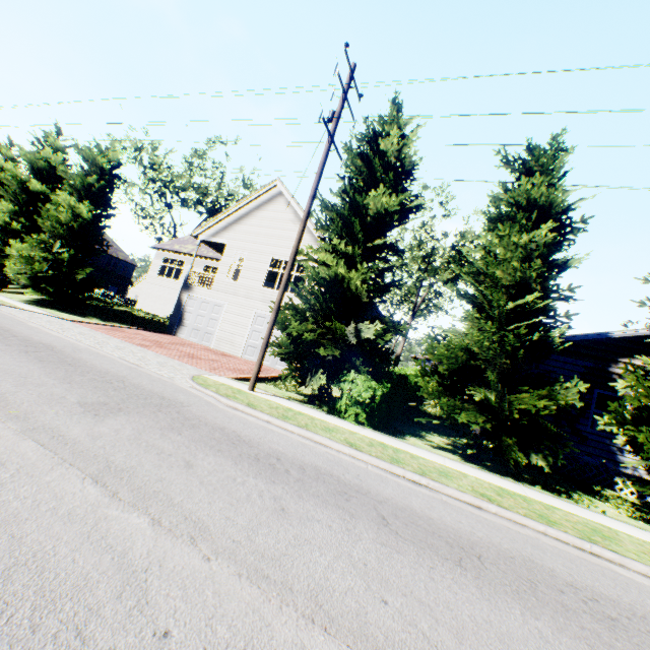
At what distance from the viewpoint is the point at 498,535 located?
4539 millimetres

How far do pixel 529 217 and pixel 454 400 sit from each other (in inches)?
247

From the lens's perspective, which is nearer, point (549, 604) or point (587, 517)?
point (549, 604)

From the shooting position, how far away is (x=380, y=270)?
39.4ft

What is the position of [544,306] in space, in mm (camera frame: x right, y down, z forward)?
(6369, -544, 9414)

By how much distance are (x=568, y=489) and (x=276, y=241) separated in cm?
1765

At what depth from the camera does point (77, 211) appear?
18.3 meters

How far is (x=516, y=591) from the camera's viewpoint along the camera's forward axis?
125 inches

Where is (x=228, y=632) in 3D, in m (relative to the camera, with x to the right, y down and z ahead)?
(-0.55, 1.73, 1.83)

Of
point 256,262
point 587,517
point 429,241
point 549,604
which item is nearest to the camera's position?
point 549,604

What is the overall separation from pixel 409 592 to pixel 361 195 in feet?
39.3

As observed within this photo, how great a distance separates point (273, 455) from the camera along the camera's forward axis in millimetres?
5086

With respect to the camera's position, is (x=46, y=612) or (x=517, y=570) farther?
(x=517, y=570)

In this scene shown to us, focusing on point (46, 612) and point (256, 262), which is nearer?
point (46, 612)

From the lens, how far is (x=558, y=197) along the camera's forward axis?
32.6 feet

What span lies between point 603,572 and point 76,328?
1683cm

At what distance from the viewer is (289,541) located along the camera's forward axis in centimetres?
288

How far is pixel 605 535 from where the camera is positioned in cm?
574

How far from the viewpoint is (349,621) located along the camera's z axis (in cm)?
218

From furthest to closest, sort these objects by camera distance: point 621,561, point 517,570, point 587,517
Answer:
1. point 587,517
2. point 621,561
3. point 517,570

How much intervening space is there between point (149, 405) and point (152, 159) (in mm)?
42446

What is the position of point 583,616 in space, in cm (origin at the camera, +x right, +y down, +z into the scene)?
(245, 277, 309)

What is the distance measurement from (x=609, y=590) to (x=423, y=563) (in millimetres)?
2626
